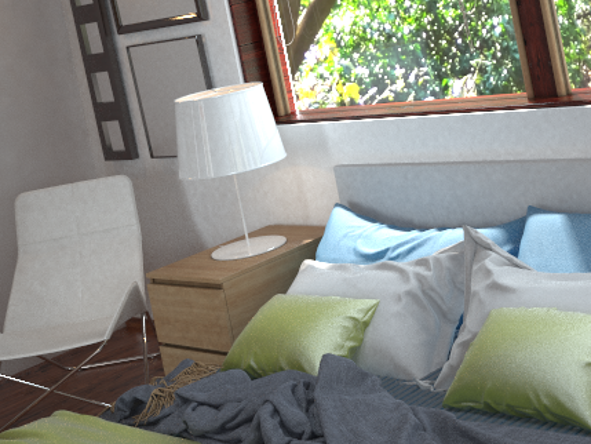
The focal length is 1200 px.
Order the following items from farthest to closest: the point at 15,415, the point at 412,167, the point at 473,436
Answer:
the point at 15,415
the point at 412,167
the point at 473,436

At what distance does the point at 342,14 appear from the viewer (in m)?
4.47

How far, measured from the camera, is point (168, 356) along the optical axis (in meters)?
4.50

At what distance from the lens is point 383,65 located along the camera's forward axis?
14.4 feet

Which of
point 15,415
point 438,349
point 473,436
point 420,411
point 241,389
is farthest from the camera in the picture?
point 15,415

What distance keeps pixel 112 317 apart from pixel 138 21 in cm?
123

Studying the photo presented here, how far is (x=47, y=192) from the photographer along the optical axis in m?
5.08

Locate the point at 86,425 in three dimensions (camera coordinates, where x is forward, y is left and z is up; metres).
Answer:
(3.47, 0.57, -0.54)

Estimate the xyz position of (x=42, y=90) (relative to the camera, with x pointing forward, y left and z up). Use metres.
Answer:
(5.52, 1.15, 0.60)

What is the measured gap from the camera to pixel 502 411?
10.0ft

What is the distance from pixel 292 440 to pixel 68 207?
243 centimetres

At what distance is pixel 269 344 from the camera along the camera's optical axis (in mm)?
3671

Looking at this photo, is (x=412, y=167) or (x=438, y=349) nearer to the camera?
(x=438, y=349)

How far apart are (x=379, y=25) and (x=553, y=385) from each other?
182 cm

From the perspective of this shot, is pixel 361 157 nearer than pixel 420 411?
No

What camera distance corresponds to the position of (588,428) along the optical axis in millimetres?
2855

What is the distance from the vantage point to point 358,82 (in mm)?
4507

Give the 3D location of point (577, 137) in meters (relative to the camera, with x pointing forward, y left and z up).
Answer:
(3.69, -0.87, 0.26)

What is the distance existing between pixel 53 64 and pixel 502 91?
239 centimetres

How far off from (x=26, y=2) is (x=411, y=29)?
6.77ft

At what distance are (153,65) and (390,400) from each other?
2519mm

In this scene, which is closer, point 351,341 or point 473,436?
point 473,436

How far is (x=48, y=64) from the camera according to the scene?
18.2 ft
